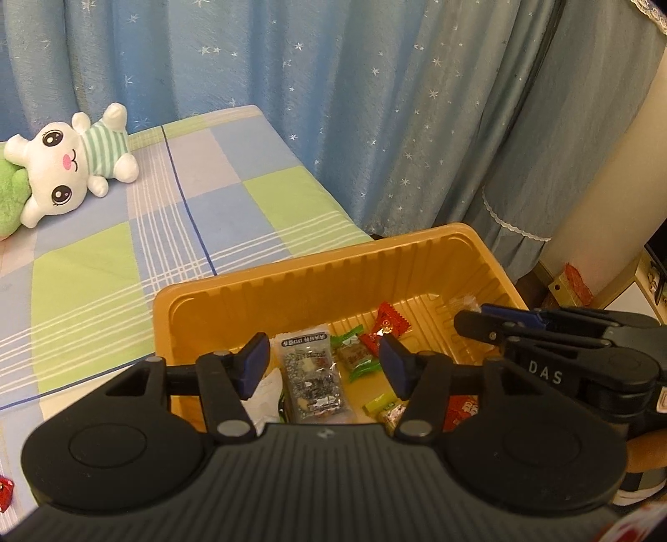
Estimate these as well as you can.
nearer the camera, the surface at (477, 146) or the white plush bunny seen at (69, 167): The white plush bunny seen at (69, 167).
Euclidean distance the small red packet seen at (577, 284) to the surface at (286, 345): 56 inches.
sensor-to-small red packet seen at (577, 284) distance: 41 inches.
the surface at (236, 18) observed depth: 16 inches.
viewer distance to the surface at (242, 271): 8 inches.
